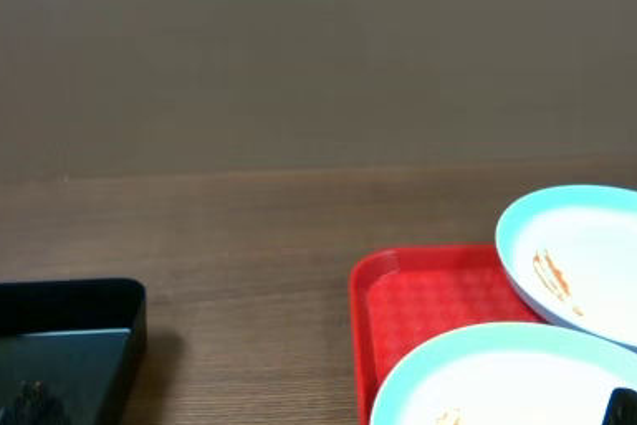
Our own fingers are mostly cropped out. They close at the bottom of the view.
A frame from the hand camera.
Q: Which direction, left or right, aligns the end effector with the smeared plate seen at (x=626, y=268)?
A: right
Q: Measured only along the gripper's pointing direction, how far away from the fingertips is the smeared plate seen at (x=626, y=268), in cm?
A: 29.3
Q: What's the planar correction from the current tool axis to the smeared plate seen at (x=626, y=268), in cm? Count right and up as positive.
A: 22.8, -14.0
